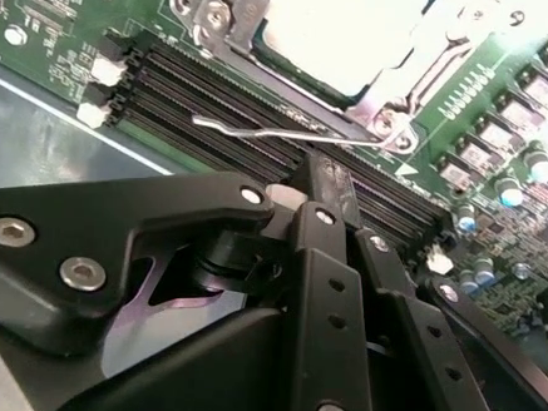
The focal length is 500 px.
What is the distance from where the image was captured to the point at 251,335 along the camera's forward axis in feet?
0.273

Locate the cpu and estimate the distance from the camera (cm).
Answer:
(340, 0), 15.6 cm

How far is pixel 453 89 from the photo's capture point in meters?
0.176

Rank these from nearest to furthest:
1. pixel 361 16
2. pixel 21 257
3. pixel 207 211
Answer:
1. pixel 21 257
2. pixel 207 211
3. pixel 361 16

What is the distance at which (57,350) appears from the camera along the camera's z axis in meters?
0.072

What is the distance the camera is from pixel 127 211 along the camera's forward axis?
0.091 metres

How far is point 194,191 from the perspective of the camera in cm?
10.7

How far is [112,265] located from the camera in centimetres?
7.8

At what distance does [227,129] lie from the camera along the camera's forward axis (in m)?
0.196

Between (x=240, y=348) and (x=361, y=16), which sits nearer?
(x=240, y=348)

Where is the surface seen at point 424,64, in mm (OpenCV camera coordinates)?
(50, -47, 166)

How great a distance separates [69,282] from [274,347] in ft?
0.111

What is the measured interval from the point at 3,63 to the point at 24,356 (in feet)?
0.561

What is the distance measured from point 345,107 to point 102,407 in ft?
0.465

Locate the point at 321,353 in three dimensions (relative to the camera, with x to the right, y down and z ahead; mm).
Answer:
(7, 23, 75)

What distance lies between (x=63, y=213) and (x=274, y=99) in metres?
0.120

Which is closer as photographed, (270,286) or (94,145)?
(270,286)

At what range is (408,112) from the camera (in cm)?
17.8

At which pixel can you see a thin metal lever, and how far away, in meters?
(287, 134), 0.193 meters
